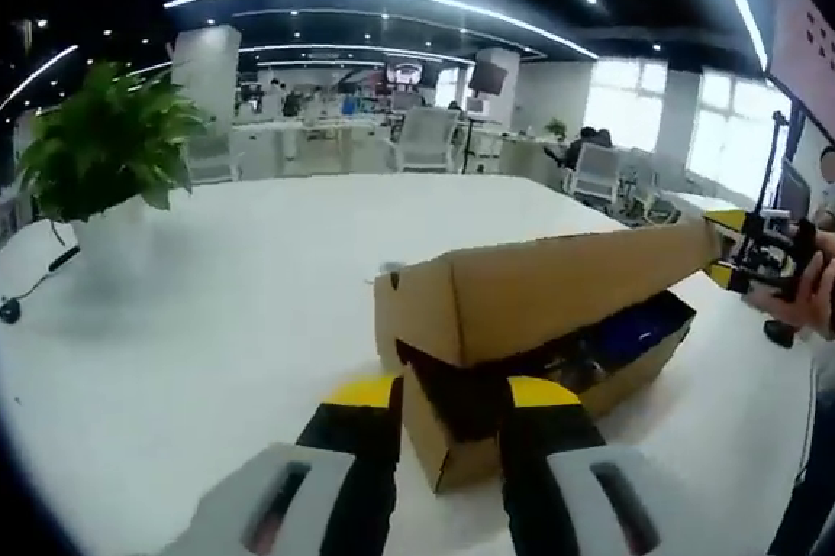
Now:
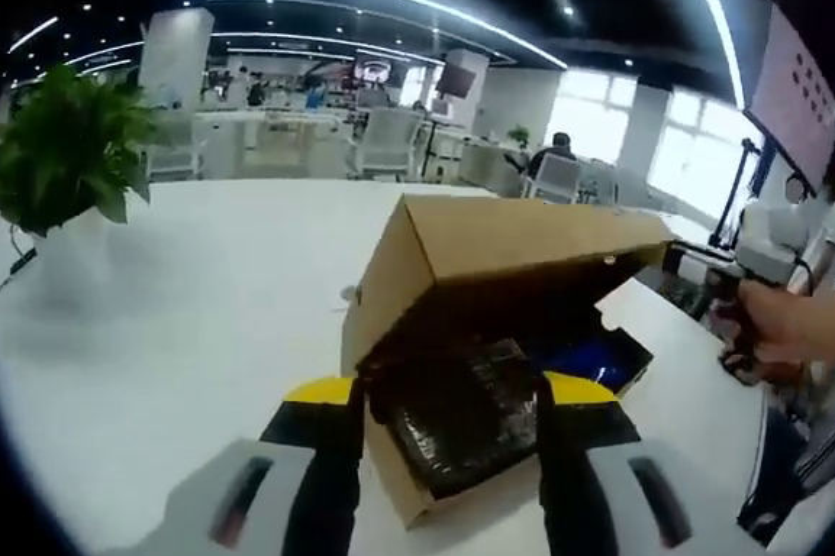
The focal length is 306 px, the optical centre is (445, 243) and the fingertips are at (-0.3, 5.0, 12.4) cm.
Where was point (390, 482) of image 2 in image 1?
[421, 446]
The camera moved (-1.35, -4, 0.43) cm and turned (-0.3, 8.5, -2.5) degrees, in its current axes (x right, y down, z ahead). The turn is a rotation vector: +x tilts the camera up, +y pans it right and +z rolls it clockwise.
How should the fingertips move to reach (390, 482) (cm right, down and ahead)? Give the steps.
Match in image 1: (421, 446)
Lens distortion: too large to triangulate
Depth ~ 17.8 cm
Right of the camera ~ -4.2 cm
Down from the camera ~ 18.3 cm
From the fingertips = (right, down, depth) - fingertips = (-4.2, 18.3, 17.8) - (-0.3, 5.0, 12.4) = (-3.9, 13.3, 5.4) cm
Between the fingers? no
